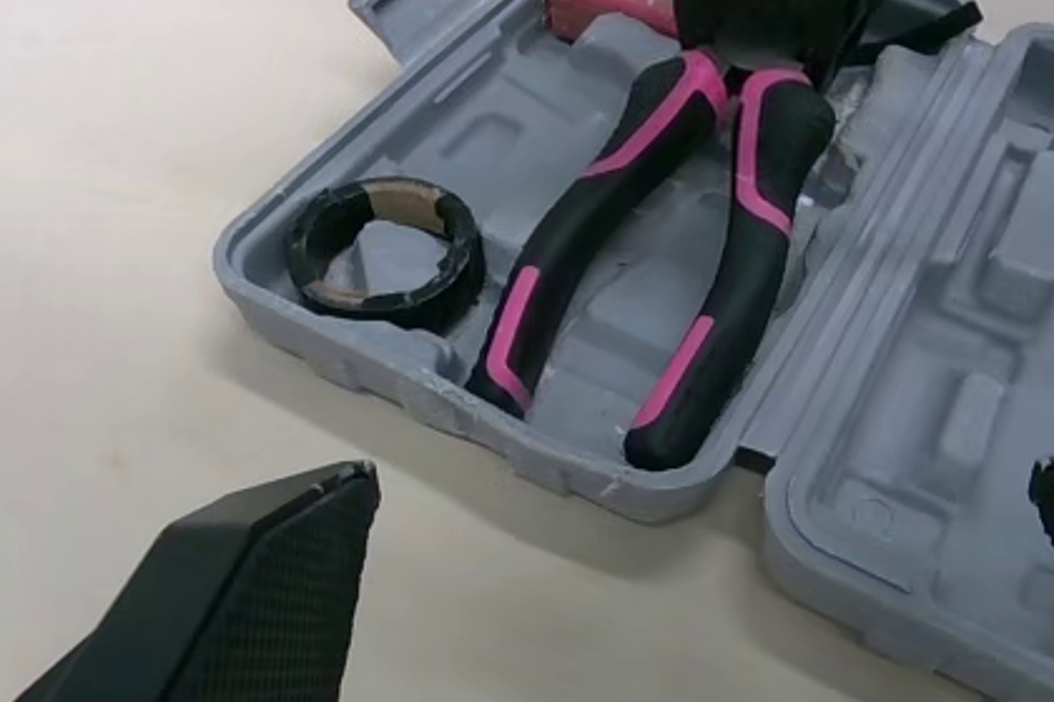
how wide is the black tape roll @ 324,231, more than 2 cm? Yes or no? Yes.
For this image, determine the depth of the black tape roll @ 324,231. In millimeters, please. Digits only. 217
